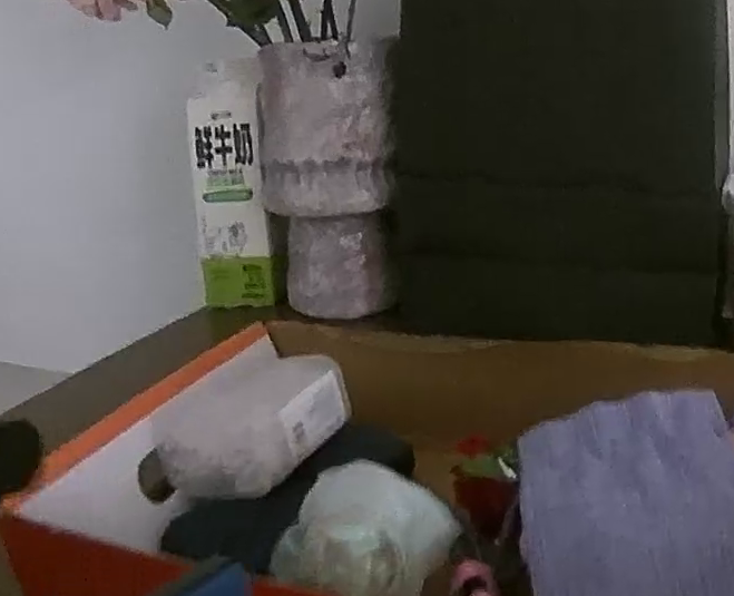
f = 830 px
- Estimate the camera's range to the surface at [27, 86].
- 1012 mm.
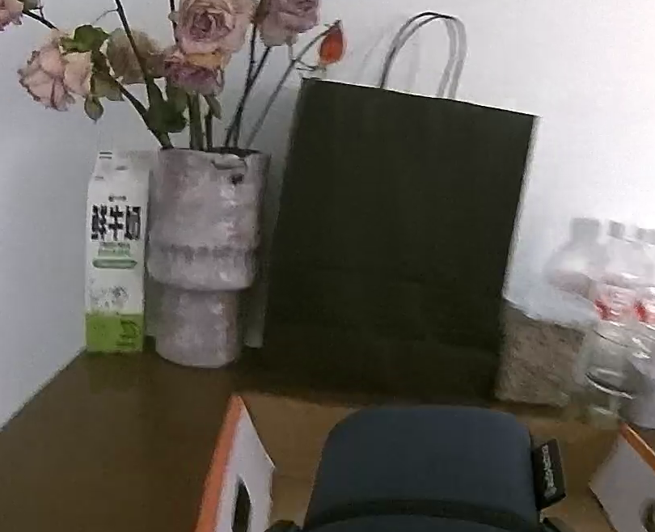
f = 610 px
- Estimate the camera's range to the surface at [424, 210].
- 631 mm.
